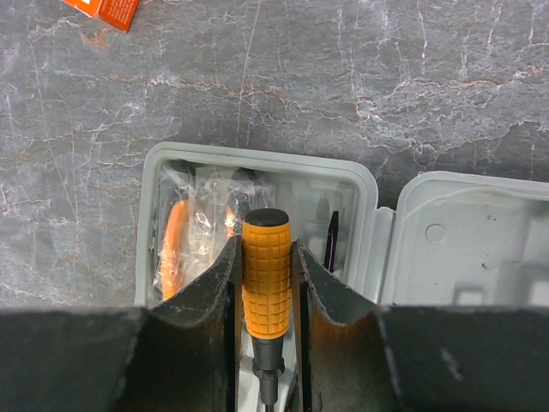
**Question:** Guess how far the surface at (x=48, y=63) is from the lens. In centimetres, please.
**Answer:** About 22.3 centimetres.

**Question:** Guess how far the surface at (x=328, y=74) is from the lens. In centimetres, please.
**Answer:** About 16.7 centimetres.

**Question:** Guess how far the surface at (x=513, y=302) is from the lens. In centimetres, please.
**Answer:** About 14.5 centimetres.

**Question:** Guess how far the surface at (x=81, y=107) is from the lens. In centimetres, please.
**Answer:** About 21.8 centimetres.

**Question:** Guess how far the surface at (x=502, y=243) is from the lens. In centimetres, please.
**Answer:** About 14.6 centimetres.

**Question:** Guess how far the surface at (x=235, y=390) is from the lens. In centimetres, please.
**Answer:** About 10.7 centimetres.

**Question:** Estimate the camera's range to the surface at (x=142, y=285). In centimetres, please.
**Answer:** It's roughly 20.2 centimetres from the lens.

